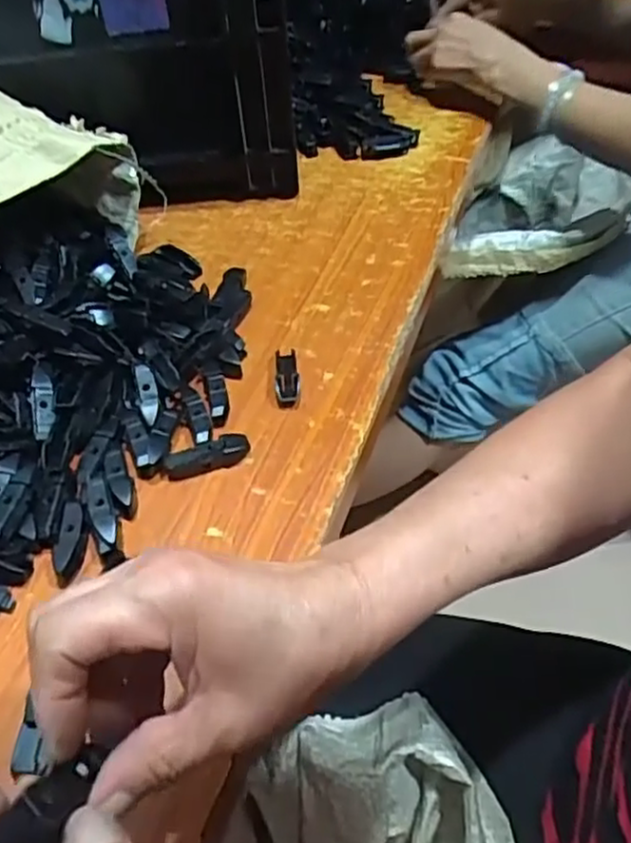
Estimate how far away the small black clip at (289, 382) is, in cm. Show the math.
Edges: (290, 350), (290, 408)
Actual span: about 4.1 cm
Span in the image = 408 - 350 = 58 px
Focal length: about 700 px
Distance from the camera = focal length * actual span / span in the image = 700 * 4.1 / 58 = 49.5 cm
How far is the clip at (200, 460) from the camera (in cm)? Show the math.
Edges: (162, 473), (249, 442)
Actual span: about 5.9 cm
Span in the image = sqrt((249 - 162)^2 + (473 - 442)^2) = 92 px
Distance from the camera = focal length * actual span / span in the image = 700 * 5.9 / 92 = 44.9 cm
